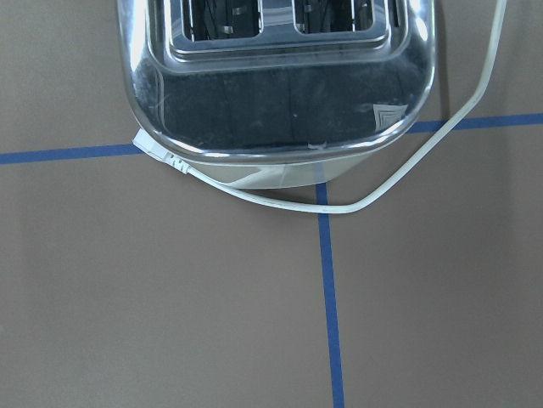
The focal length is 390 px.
Q1. Which is closest to the camera between the surface at (296,90) and the surface at (513,240)? Answer in a sentence.
A1. Depth-wise, of the surface at (296,90) and the surface at (513,240), the nearer is the surface at (296,90).

Q2. Seen from the camera, which is farther off, the surface at (207,284) or the surface at (355,83)? Answer in a sentence.
A2. Looking at the surface at (207,284) and the surface at (355,83), the one further back is the surface at (207,284).

